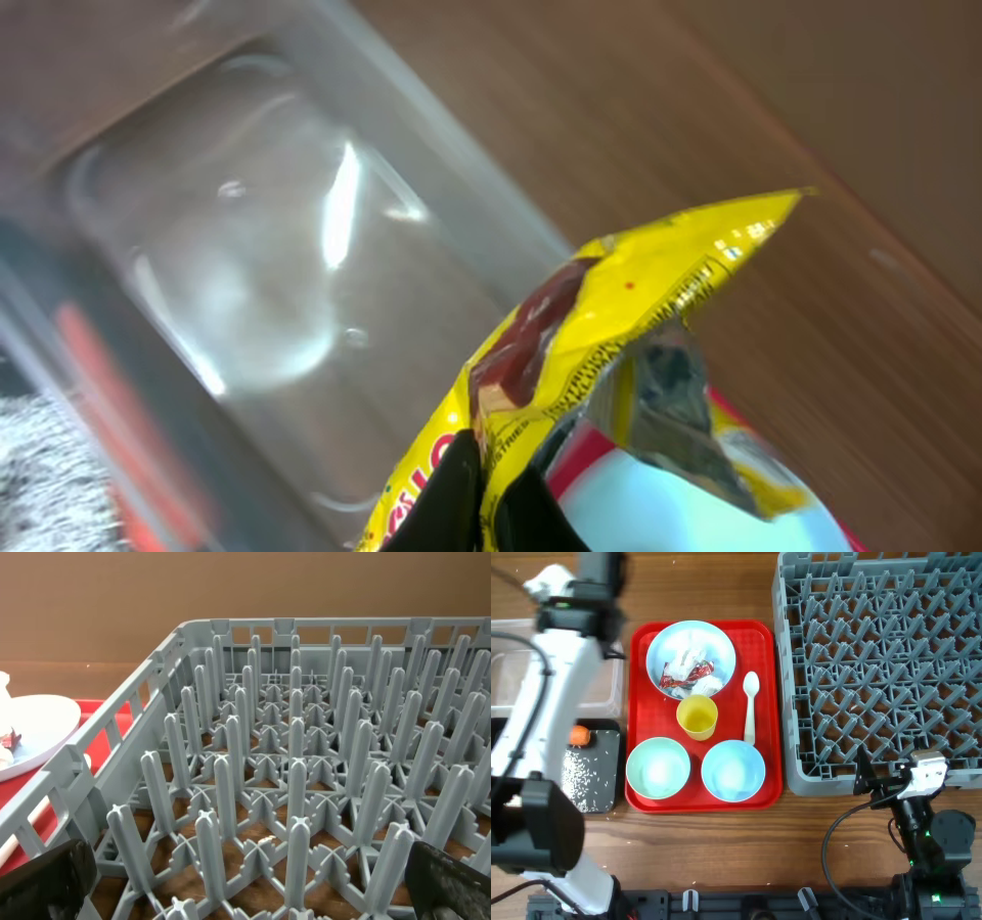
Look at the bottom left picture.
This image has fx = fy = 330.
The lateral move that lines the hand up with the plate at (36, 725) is 11.1 inches to the left.
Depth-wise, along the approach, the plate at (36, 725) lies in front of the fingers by 12.8 inches.
